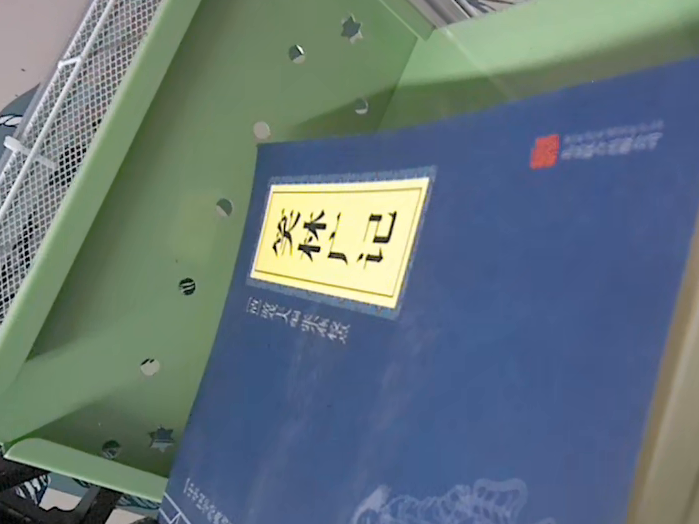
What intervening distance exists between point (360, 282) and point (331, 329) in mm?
15

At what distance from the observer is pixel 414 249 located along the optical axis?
0.515 ft

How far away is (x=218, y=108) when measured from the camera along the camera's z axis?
10.11 inches

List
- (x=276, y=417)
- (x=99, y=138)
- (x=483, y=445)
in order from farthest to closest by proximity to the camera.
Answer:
1. (x=99, y=138)
2. (x=276, y=417)
3. (x=483, y=445)

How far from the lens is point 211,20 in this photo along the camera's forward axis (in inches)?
9.95

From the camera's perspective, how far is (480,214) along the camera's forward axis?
5.46 inches

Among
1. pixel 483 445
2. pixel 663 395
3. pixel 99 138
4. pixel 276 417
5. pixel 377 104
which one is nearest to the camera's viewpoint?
pixel 663 395

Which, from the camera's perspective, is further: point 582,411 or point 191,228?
point 191,228

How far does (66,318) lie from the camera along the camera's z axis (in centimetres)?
23.8

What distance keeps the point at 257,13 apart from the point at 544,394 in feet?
0.636

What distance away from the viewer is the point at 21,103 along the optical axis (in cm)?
59.8

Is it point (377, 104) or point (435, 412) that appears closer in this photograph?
point (435, 412)

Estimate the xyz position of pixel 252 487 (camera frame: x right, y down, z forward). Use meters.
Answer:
(-0.027, 0.061, 0.192)

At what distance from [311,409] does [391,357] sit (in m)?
0.035

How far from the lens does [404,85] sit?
0.280 m

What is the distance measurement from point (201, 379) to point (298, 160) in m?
0.086

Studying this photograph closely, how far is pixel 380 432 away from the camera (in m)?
0.145

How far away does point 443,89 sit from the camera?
254 millimetres

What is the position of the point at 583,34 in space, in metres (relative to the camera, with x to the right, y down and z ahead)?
(0.069, -0.061, 0.197)

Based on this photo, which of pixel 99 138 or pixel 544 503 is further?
pixel 99 138

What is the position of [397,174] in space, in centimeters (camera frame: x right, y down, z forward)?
(1.3, -2.0, 17.5)

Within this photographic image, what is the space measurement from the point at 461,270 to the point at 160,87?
147 millimetres
